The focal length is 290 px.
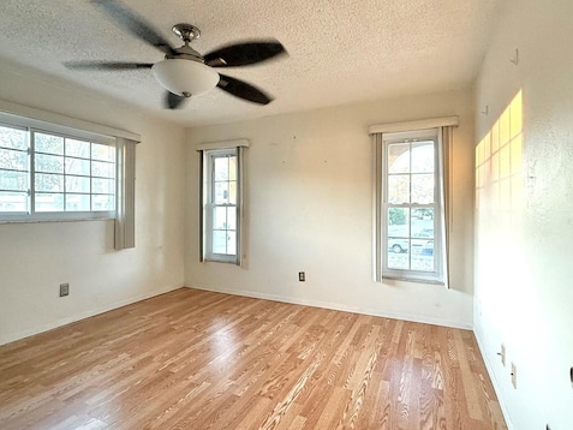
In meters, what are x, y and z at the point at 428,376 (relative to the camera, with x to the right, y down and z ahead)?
(0.99, 1.14, 2.14)

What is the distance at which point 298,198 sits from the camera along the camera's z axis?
3.70 metres

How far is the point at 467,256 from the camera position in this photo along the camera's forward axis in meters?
2.98

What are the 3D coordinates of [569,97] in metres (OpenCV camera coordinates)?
(0.90, -0.37, 0.94)

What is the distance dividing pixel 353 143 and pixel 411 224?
110 centimetres

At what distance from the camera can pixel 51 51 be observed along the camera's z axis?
7.20 ft

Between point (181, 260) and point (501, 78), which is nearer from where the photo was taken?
point (501, 78)

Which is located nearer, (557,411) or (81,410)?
(557,411)

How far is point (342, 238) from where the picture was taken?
3491mm

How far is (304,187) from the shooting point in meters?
3.67

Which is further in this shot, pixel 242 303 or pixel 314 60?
pixel 242 303

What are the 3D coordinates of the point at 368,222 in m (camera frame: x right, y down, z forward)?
(0.91, 0.08, 3.35)

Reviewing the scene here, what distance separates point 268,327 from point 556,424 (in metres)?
2.26

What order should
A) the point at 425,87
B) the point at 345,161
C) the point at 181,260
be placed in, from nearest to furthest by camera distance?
the point at 425,87 → the point at 345,161 → the point at 181,260

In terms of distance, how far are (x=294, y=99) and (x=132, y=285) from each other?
297cm

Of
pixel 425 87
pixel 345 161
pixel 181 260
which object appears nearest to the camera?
pixel 425 87

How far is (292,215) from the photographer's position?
12.3 ft

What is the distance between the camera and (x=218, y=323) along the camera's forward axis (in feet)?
10.0

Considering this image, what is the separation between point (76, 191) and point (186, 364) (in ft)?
7.12

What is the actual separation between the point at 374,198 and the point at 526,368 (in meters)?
2.09

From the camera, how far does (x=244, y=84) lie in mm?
2243

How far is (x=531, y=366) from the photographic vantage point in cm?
131

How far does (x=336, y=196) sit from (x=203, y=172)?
1.96 m
